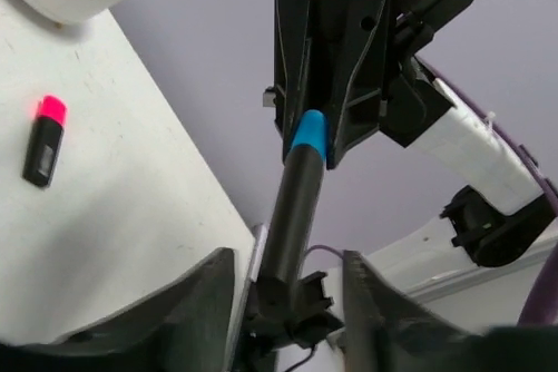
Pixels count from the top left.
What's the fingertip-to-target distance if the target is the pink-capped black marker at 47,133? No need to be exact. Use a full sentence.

The gap between the jaw tips and the pink-capped black marker at 47,133 is about 37 cm.

